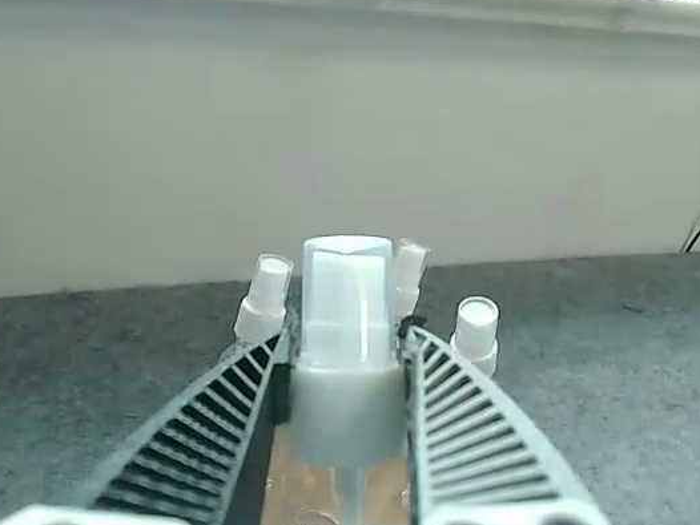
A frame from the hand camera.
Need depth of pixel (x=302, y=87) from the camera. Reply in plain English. The distance from the camera to pixel (x=302, y=87) is 46.5 centimetres.
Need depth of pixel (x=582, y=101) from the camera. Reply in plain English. The distance from the camera to pixel (x=582, y=101) is 56.2 centimetres.
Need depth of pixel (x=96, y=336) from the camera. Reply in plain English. The distance from the camera to pixel (x=96, y=336) is 43.7 centimetres.
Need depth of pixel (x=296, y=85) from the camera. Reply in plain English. The distance from the camera to pixel (x=296, y=85) is 46.3 centimetres.
